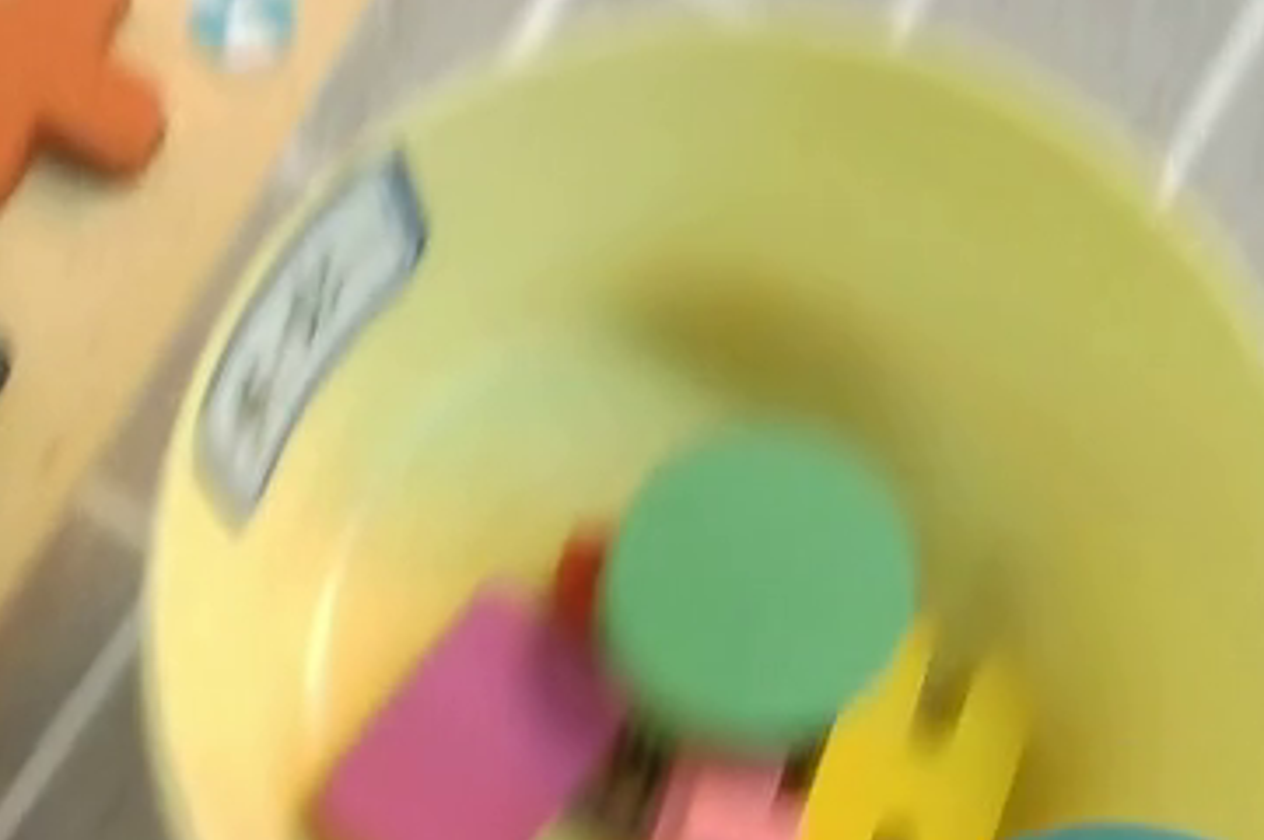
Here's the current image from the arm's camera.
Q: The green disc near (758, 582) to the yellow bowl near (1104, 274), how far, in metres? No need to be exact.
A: Approximately 0.05 m.
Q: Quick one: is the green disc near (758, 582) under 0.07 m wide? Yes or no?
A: yes
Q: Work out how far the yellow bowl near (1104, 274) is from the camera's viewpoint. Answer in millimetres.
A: Somewhere near 240 mm.
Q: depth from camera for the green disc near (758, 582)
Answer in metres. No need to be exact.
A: The camera is 0.24 m from the green disc near (758, 582).
